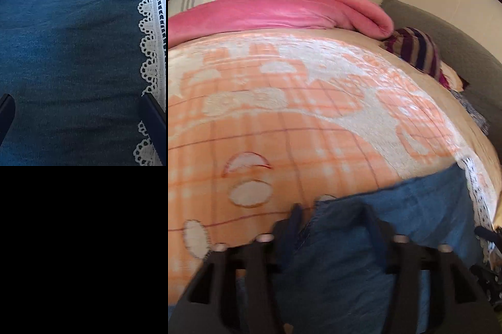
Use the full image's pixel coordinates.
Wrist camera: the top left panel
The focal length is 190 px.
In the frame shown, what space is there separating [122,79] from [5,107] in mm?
77

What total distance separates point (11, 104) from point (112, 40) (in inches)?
3.46

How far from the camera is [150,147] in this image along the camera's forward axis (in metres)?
0.10

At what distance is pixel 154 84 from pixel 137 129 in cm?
3.1

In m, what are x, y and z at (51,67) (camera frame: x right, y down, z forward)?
(-0.024, -0.012, 0.146)

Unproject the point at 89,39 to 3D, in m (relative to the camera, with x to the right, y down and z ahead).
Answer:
(0.005, -0.035, 0.149)

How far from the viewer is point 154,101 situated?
10.1cm

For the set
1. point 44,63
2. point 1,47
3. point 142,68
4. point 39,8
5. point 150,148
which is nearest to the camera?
point 150,148

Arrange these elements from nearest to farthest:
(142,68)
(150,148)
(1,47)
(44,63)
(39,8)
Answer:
(150,148) → (142,68) → (44,63) → (1,47) → (39,8)

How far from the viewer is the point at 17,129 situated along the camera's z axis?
127 mm

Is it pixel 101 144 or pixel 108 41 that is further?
pixel 108 41

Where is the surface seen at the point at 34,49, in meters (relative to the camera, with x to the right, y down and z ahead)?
(-0.043, -0.029, 0.160)

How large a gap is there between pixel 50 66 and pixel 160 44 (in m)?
0.09

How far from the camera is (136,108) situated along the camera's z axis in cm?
11.5

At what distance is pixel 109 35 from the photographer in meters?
0.15

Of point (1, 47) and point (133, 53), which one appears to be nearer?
point (133, 53)

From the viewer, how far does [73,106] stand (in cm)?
12.6

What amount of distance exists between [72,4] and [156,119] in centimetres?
14.1

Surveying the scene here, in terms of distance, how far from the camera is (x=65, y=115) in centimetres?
12.5

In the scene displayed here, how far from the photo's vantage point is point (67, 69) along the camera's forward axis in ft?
0.47

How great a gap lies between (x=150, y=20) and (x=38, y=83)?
10.3 centimetres

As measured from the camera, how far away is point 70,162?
0.362 feet

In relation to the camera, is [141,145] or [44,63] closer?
[141,145]
